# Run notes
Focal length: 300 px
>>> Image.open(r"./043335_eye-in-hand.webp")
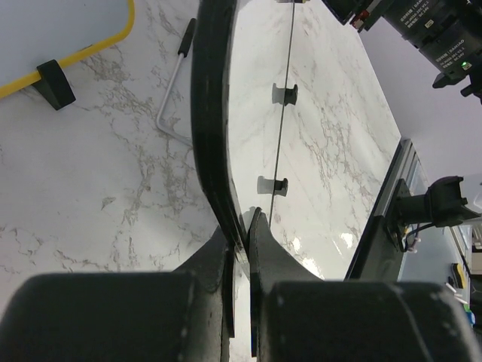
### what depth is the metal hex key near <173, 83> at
309 mm

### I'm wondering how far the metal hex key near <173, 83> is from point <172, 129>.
53 mm

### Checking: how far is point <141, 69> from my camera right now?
285 mm

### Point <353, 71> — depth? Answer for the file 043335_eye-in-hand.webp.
668 mm

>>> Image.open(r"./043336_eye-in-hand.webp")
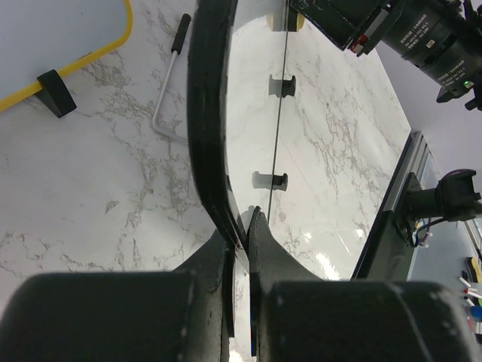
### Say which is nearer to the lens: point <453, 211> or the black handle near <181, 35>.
The black handle near <181, 35>

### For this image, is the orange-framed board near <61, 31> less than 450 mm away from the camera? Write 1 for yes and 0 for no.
1

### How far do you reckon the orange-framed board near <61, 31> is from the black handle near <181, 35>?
145 mm

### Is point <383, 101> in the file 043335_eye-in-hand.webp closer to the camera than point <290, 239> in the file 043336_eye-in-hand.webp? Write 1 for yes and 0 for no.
0

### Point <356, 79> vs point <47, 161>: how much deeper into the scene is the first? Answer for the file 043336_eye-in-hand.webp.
404 mm

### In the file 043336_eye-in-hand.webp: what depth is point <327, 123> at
508 mm

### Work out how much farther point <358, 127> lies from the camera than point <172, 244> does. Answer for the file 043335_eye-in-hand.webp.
351 mm

